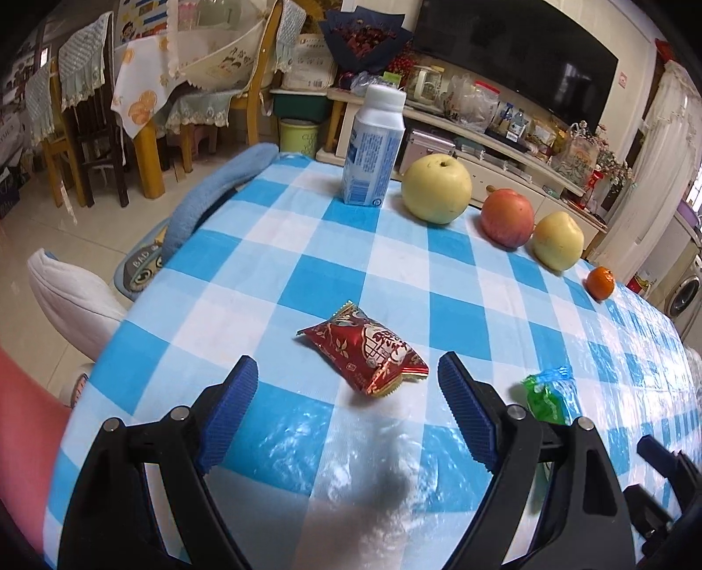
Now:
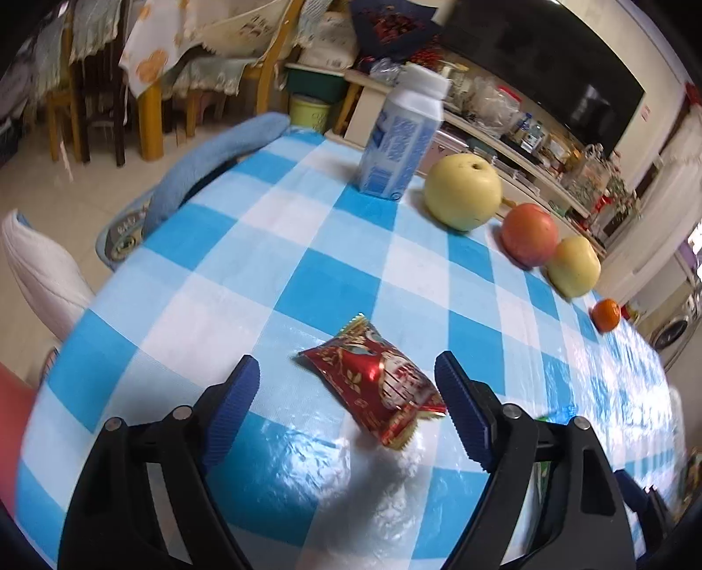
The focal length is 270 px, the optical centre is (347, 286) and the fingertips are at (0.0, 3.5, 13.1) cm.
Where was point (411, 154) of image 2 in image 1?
[382, 164]
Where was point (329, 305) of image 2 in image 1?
[323, 296]
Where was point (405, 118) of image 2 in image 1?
[371, 133]
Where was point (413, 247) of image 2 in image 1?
[394, 243]
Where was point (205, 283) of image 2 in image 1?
[220, 290]
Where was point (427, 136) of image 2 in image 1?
[393, 145]
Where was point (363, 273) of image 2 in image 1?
[350, 269]
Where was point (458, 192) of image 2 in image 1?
[430, 189]
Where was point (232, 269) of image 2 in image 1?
[241, 277]
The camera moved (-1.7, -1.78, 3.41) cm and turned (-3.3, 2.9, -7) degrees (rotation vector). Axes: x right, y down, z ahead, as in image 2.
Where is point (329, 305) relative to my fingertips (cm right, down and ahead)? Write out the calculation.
Match in image 1: (323, 296)
Lens distortion: small
Without the rotation = (323, 296) rotated by (3.3, -2.9, 7) degrees = (309, 277)
Parallax in y = 277 - 305 = -28 px
Pixels from centre = 277 - 286 = -9 px
Depth = (focal length * move down - pixels from centre * move ahead) / parallax = (270 * (-1.78) - (-9) * 3.41) / (-28) = (-480.6 - (-30.69)) / (-28) = -449.91 / (-28) = 16.1 cm
Right of the camera = (x - centre x) * depth / focal length = (329 - 347) * 16.1 / 270 = -1.1 cm
Down from the camera = (y - centre y) * depth / focal length = (305 - 286) * 16.1 / 270 = 1.1 cm
Offset = (right, down, depth) - fingertips = (-1.1, 1.1, 16.1) - (0.0, 3.5, 13.1) = (-1.1, -2.4, 3.0) cm
Between the fingers? no
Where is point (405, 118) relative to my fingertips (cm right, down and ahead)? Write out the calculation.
Match in image 1: (371, 133)
Lens distortion: too large to triangulate
Depth by eye: about 18.6 cm
Right of the camera: about 4.8 cm
Down from the camera: about -13.8 cm
Offset = (right, down, depth) - fingertips = (4.8, -13.8, 18.6) - (0.0, 3.5, 13.1) = (4.8, -17.3, 5.5) cm
Between the fingers? no
